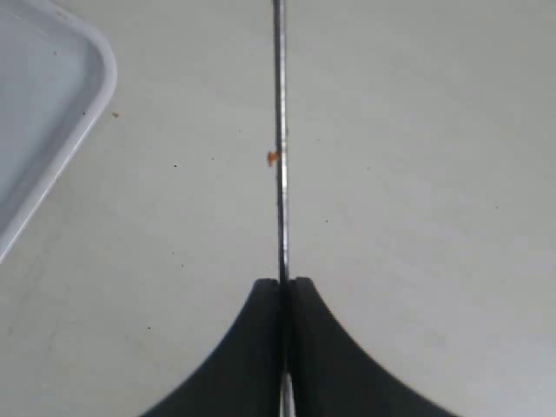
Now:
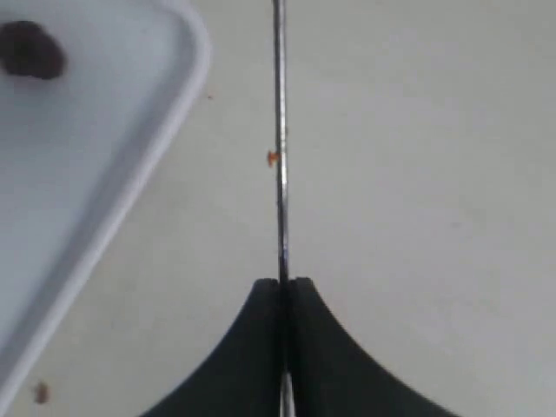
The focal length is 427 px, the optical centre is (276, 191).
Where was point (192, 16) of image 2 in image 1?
[98, 41]
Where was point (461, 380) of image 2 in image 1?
hidden
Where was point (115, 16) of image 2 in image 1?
[21, 37]
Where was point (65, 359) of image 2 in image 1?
out of view
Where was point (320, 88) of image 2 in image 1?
[220, 109]
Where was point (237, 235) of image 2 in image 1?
[143, 244]
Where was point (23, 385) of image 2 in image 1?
out of view
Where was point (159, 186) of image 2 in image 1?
[65, 199]
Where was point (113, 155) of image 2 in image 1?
[17, 169]
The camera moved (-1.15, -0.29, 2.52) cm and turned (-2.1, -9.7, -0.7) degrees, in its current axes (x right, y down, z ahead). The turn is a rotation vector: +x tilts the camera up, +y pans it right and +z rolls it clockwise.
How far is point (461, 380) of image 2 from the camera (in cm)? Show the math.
Same point in image 1: hidden, so can't triangulate
Depth by eye ≈ 19.2 cm
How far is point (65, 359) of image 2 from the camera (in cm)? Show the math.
Same point in image 1: out of view, so can't triangulate
Depth by eye ≈ 20.2 cm
